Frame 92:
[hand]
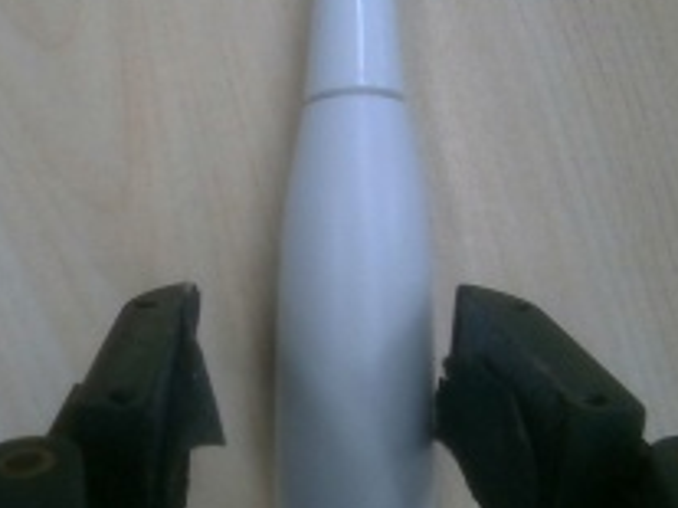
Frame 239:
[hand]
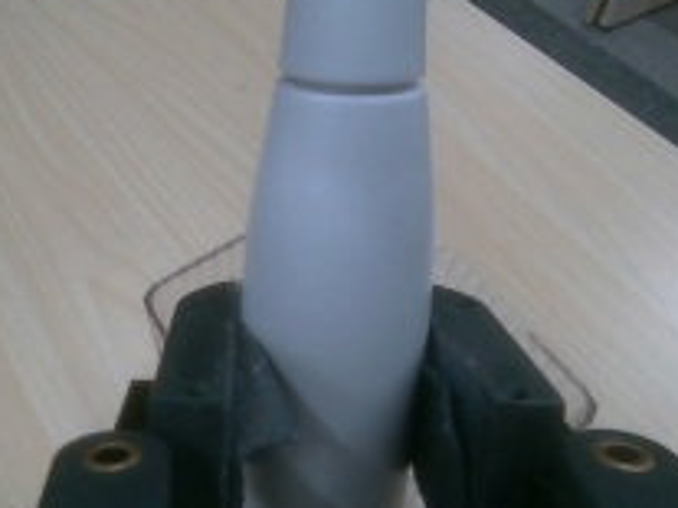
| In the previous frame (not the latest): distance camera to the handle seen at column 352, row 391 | 88 millimeters. |
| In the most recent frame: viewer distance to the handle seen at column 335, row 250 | 82 millimeters. |
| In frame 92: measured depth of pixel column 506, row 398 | 81 millimeters. |
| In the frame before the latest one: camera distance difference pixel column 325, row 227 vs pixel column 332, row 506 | 20 millimeters. |
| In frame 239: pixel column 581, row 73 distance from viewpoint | 1557 millimeters. |
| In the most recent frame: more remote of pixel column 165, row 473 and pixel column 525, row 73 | Pixel column 525, row 73. |
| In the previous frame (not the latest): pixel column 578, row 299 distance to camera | 132 millimeters. |
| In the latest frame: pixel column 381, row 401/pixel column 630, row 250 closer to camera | Pixel column 381, row 401. |
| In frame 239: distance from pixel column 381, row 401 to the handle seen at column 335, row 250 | 21 millimeters. |
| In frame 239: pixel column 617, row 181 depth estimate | 446 millimeters. |
